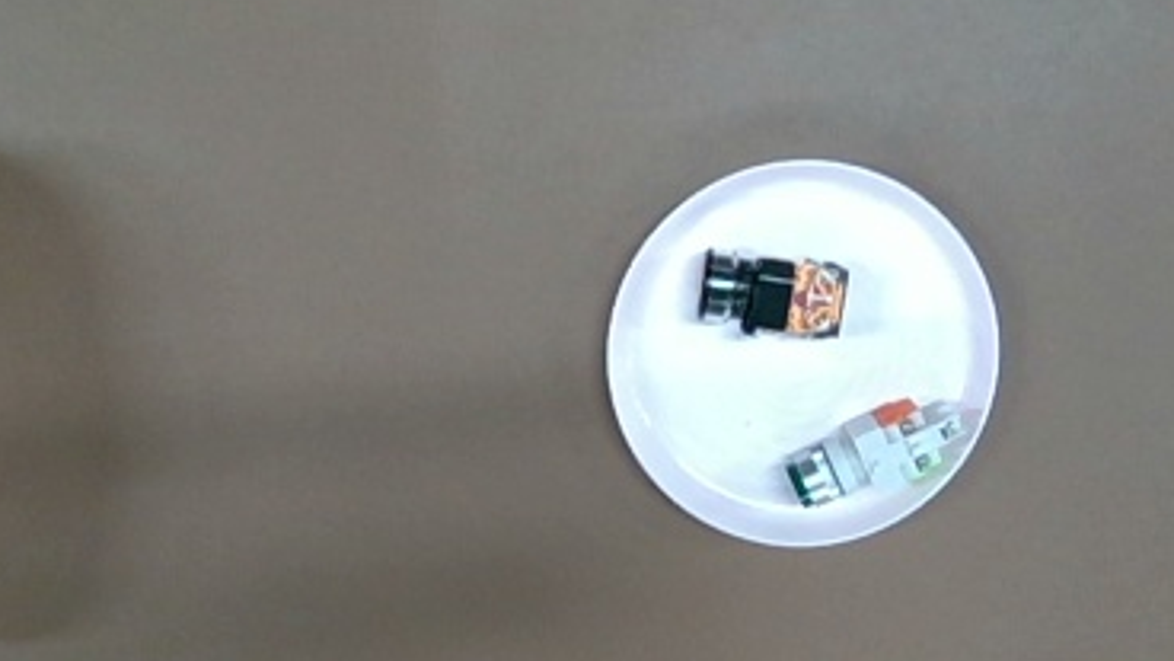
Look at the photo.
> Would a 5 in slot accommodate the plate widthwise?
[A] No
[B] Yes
A
